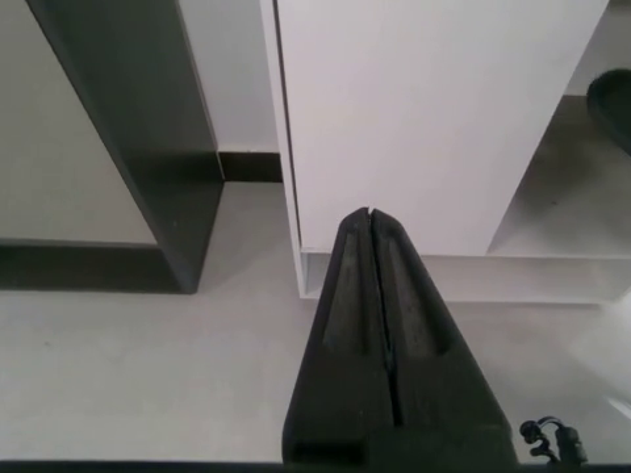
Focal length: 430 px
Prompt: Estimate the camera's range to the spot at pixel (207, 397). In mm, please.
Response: 613 mm

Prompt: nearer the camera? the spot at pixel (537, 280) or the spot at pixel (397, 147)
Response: the spot at pixel (397, 147)

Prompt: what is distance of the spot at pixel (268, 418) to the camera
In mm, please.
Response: 591 mm

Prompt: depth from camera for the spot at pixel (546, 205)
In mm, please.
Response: 615 mm

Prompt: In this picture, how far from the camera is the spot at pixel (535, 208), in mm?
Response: 613 mm

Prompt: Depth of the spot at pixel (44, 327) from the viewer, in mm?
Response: 684 mm

